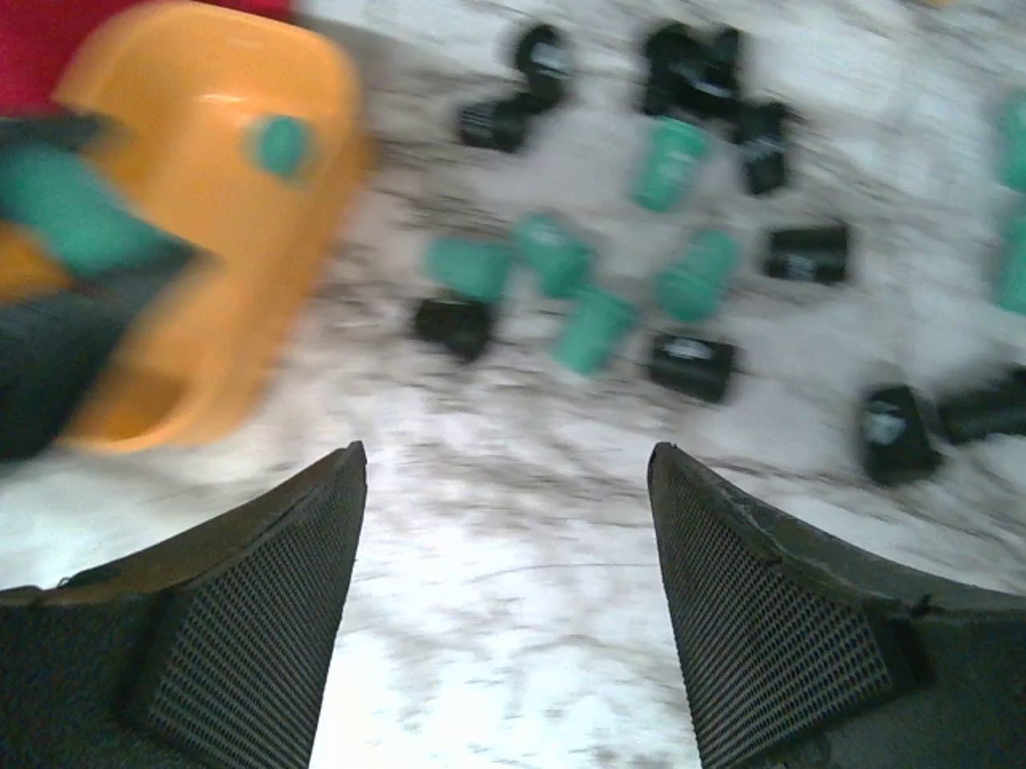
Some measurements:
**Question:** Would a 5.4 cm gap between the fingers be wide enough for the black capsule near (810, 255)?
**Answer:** yes

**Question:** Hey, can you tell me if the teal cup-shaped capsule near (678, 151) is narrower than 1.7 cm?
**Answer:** no

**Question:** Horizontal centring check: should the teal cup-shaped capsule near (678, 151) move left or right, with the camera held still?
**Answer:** left

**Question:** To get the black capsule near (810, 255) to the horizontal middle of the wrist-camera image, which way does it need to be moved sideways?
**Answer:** left

